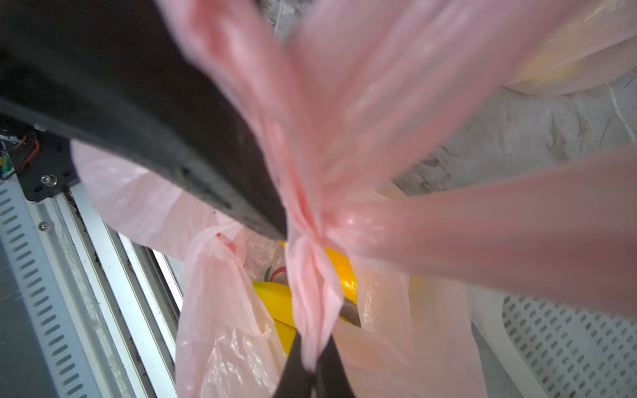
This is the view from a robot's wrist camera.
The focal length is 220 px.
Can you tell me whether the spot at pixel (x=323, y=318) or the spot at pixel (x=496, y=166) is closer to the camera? Looks like the spot at pixel (x=323, y=318).
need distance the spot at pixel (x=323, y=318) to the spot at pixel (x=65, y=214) It comes to 35.8 cm.
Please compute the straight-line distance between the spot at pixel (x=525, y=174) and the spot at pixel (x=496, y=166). The distance is about 3.9 cm.
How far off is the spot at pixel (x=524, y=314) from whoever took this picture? The camera is 26.0 cm from the spot at pixel (x=524, y=314).
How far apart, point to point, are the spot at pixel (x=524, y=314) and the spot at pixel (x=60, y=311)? 53.3 cm
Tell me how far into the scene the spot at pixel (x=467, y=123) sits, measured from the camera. Roughly 29.6 cm.
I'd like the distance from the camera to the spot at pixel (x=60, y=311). About 25.1 cm.
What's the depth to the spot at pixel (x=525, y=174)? That's 29.0 cm.
